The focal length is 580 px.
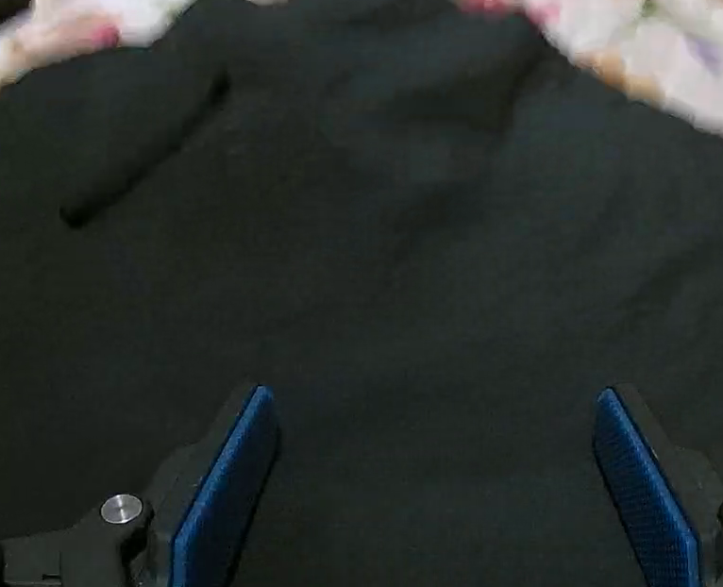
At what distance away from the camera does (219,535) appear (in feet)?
0.269

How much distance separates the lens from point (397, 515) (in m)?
0.108

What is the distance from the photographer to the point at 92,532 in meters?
0.067

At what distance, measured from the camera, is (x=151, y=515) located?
0.074 meters

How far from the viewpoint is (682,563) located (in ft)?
0.202

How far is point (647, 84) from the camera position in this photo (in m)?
0.312

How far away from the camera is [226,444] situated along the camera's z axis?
92 mm

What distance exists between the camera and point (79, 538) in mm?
66
